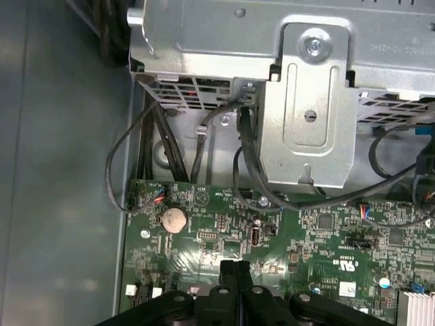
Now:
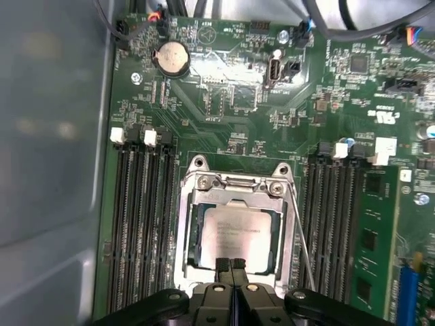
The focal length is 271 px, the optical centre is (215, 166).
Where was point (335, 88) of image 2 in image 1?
[306, 242]
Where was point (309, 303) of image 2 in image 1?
on the gripper
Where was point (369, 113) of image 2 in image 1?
[334, 262]
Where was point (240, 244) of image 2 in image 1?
out of view
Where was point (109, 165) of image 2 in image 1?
[124, 303]
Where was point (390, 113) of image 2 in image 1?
[351, 262]
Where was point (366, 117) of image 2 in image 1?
[331, 265]
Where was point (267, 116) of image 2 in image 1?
[250, 265]
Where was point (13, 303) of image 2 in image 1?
out of view
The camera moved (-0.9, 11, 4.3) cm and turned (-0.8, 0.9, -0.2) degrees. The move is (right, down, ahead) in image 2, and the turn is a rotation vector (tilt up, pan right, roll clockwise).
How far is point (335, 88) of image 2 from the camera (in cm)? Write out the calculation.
Same point in image 1: (306, 242)
Lens distortion: small
Without the rotation = (306, 242) rotated by (0.8, -0.9, 0.2) degrees = (301, 238)
Shift in y = 238 - 88 = 150 px
Pixels from centre = 238 - 166 = 72 px
Depth = (focal length * move down - pixels from centre * move ahead) / shift = (271 * 11 - 72 * 4.3) / 150 = (2981 - 309.6) / 150 = 2671.4 / 150 = 17.8 cm
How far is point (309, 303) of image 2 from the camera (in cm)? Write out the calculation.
Same point in image 1: it moves with the camera, so can't triangulate
Depth by eye ~ 10.1 cm
